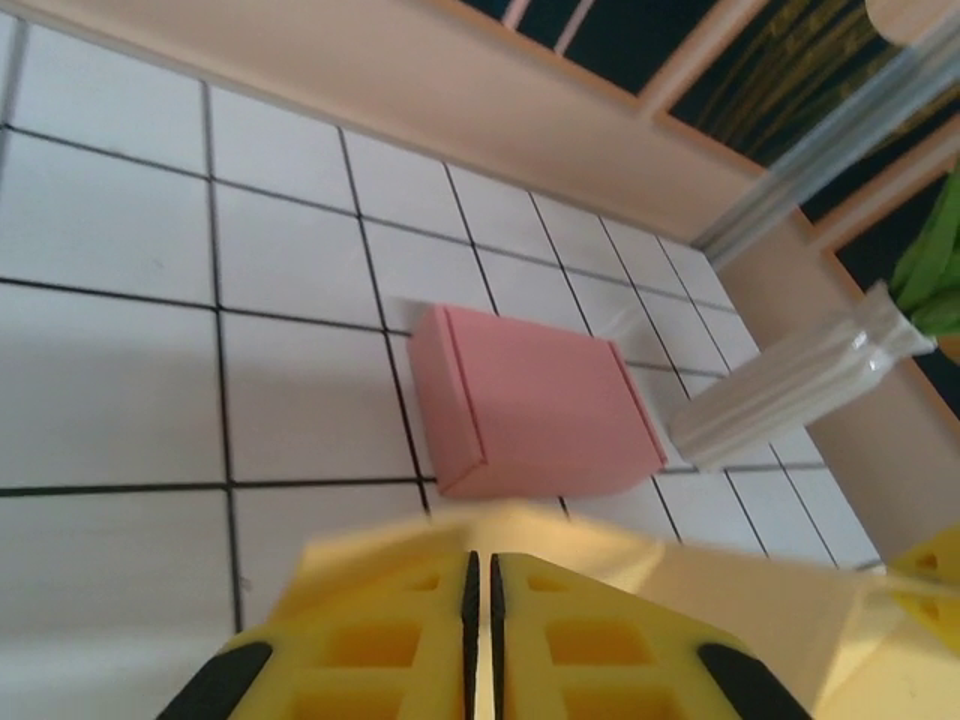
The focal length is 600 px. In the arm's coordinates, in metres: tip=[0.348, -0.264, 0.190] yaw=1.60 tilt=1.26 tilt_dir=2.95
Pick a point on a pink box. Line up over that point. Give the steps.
Pink box: at (531, 408)
Spot straight below the gripper: below the picture
Gap right in the picture ≈ 0.124 m
Gap up in the picture ≈ 0.173 m
Picture right, in the arm's axes = (cos(yaw), sin(yaw)) = (cos(1.60), sin(1.60)) = (-0.029, 1.000)
Picture up, in the arm's axes = (-sin(yaw), cos(yaw)) = (-1.000, -0.029)
Move = gap right × picture right + gap up × picture up = 0.124 × (-0.029, 1.000) + 0.173 × (-1.000, -0.029) = (-0.177, 0.119) m
Target = tip + move = (0.348, -0.264) + (-0.177, 0.119) = (0.171, -0.145) m
Length of the move = √((-0.177)² + 0.119²) = 0.213 m
Lined up to begin with (within 0.02 m)? 0.213 ≥ 0.02, so no
